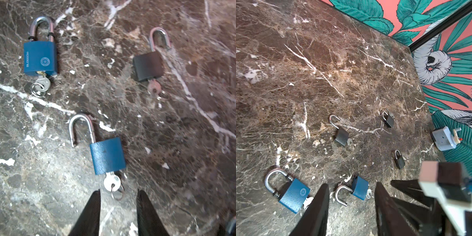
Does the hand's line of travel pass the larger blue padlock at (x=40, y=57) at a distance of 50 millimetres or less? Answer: no
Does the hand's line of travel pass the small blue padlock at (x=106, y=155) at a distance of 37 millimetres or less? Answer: yes
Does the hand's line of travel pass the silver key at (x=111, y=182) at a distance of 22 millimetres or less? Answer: no
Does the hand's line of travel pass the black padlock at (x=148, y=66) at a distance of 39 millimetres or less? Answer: no
